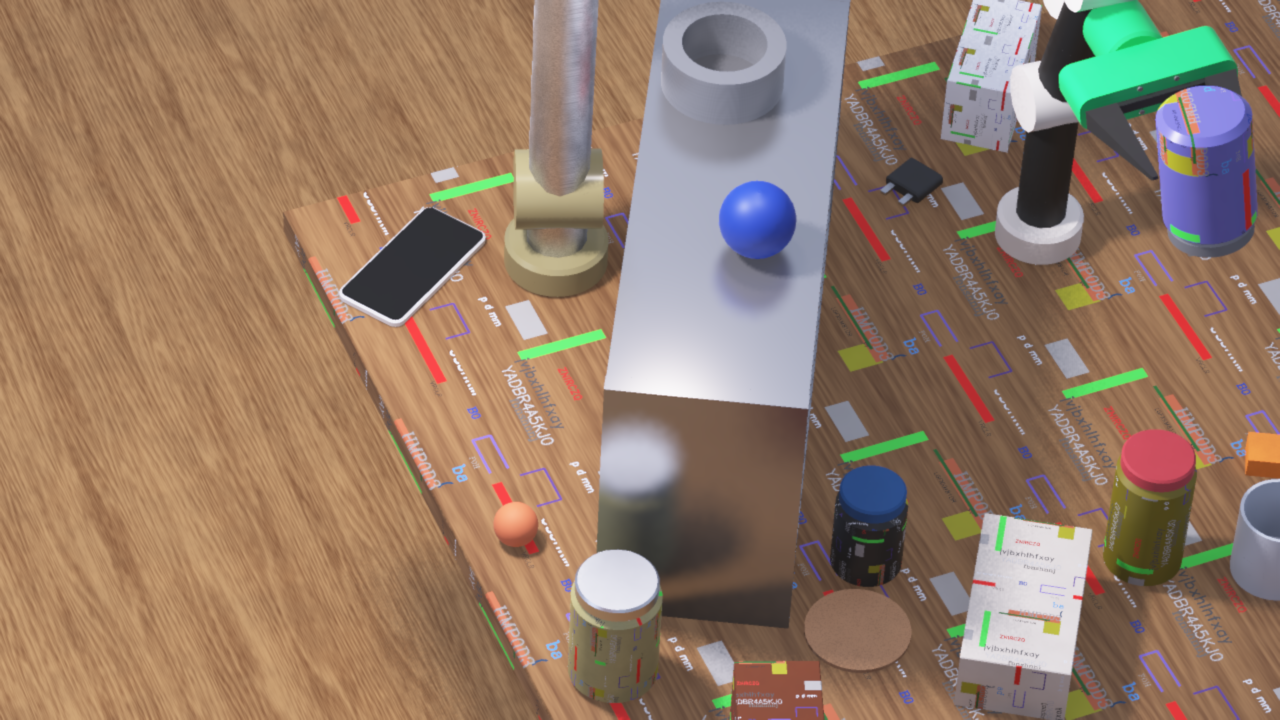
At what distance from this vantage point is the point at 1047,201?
177.98 inches

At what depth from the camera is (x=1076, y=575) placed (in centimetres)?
420.2

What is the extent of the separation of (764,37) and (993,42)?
43.9cm

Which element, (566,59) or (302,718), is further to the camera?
(302,718)

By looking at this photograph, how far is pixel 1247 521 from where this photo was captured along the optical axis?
166.82 inches

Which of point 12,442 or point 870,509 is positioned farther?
point 12,442

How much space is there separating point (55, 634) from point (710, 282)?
136.9 centimetres

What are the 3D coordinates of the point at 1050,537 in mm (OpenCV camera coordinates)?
(359, 155, 4232)

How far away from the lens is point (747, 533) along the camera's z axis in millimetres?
4149

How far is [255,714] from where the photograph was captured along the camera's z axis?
17.016 ft

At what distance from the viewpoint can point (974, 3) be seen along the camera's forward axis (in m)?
4.700

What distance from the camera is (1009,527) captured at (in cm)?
423.9

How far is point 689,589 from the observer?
13.804ft

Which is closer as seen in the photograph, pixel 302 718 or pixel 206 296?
pixel 302 718

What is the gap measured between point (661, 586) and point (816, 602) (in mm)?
143

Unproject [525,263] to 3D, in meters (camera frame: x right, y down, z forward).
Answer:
(-0.106, -0.090, 4.489)

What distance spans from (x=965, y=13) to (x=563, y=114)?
1.752 metres
